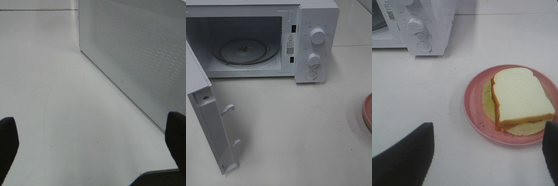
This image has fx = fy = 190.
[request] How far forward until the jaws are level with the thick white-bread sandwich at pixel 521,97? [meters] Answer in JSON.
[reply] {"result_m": 0.241}
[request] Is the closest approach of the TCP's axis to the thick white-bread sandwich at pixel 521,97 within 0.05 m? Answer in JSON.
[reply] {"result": false}
